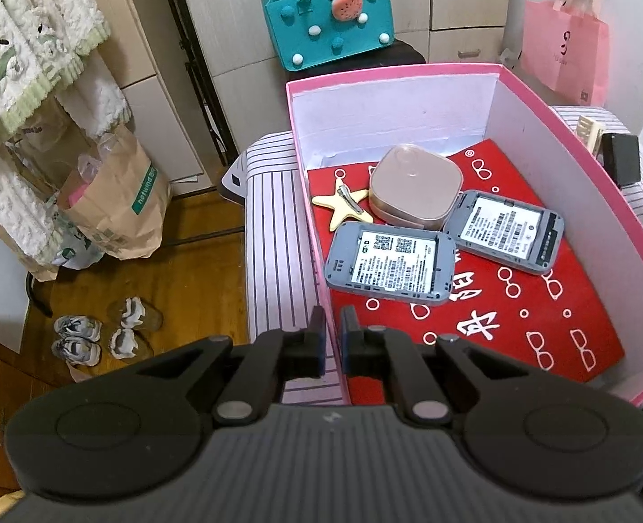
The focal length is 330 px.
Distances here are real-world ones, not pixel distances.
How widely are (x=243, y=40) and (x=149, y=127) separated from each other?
1.593 feet

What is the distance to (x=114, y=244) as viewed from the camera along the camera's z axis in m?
0.869

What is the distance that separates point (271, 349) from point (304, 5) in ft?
2.491

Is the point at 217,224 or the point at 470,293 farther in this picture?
the point at 217,224

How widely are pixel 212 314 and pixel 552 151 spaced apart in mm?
999

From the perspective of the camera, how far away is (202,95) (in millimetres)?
1084

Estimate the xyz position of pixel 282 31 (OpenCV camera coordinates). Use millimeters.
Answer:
(-92, -512, 618)

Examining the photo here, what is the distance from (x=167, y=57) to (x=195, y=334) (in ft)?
3.023

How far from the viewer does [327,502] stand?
41mm

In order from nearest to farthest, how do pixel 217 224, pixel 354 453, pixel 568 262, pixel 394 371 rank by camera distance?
pixel 354 453 → pixel 394 371 → pixel 568 262 → pixel 217 224

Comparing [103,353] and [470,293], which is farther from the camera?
[103,353]

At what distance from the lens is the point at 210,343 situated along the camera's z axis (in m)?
0.088

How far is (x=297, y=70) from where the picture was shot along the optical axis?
28.31 inches

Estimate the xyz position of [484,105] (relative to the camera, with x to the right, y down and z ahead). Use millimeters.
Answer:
(164, -154, 280)

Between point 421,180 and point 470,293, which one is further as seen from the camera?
point 421,180

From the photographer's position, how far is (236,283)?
105.9cm

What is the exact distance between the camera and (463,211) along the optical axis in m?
0.267

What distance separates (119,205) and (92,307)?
0.551 meters

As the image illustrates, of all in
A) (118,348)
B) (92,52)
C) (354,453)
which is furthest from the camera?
(118,348)

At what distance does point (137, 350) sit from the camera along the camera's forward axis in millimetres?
932

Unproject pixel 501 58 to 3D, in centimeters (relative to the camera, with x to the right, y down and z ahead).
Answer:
(67.8, -75.3, 95.0)

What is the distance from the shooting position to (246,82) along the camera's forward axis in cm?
86.4

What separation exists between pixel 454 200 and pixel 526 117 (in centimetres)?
10.6
